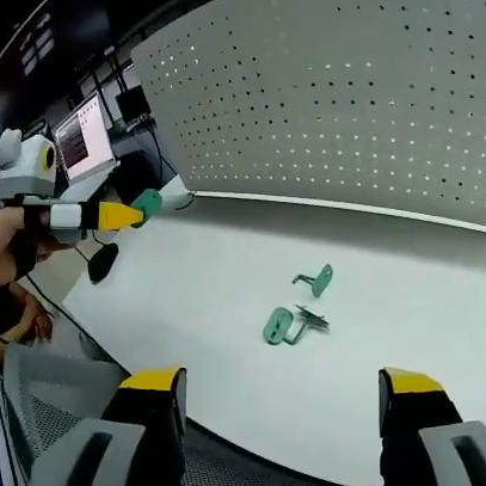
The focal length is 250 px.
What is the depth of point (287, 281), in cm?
33.0
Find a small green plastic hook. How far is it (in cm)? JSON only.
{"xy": [320, 282], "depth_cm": 29.5}
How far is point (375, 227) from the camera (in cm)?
36.3
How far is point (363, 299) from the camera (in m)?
0.285
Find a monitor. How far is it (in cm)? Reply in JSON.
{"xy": [81, 137], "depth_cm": 56.7}
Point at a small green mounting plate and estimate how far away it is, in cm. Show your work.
Pixel: (281, 320)
Endpoints: (271, 344), (285, 308)
Span in the image = √((285 - 271)² + (344 - 308)²) = 39 px
Physical span ≈ 4.5 cm
Depth = focal length · physical span / span in the image = 250 · 4.5 / 39 = 28.8 cm
